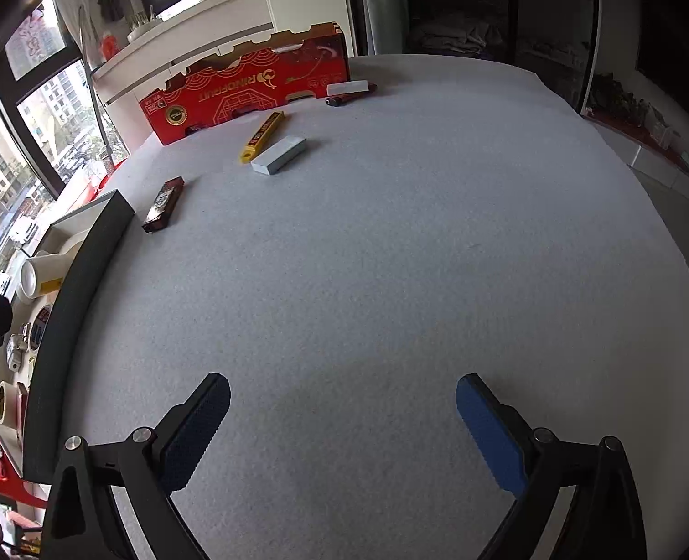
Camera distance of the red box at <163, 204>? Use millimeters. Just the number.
205
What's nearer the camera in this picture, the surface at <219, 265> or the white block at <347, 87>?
surface at <219, 265>
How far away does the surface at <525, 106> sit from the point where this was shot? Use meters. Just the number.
0.263
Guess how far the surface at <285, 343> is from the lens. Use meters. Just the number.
0.134
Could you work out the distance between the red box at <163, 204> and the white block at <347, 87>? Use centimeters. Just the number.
23.8
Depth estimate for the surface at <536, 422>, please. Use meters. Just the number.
0.095
